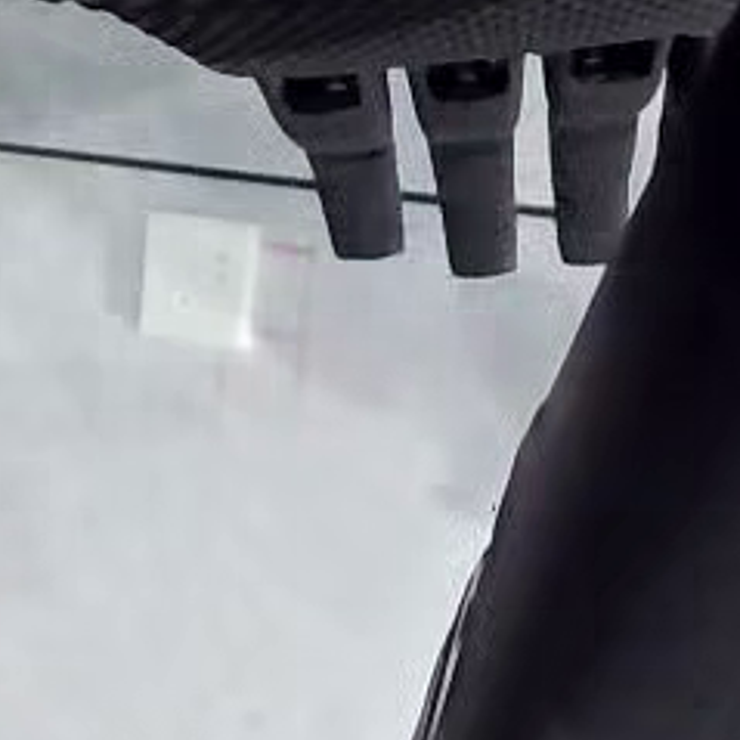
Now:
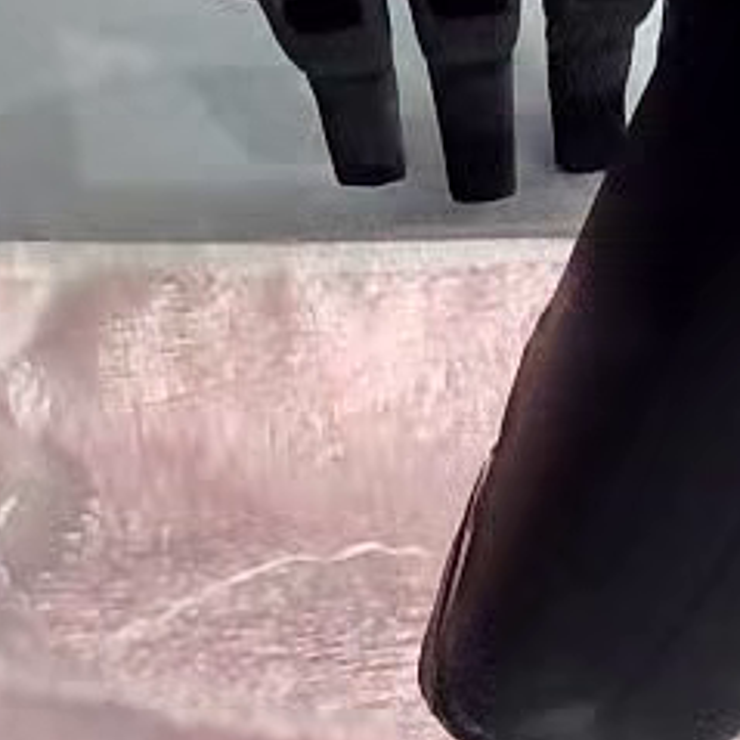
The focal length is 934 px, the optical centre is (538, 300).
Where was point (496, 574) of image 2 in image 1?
on the gripper
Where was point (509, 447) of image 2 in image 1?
on the gripper
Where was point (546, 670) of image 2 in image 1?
on the gripper
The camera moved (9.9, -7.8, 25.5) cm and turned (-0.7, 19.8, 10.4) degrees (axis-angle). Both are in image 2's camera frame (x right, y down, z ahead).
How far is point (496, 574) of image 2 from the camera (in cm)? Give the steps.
Match in image 1: it moves with the camera, so can't triangulate
Depth by eye: about 6.9 cm
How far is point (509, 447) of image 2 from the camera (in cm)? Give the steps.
Match in image 1: it moves with the camera, so can't triangulate
Depth by eye: about 6.7 cm
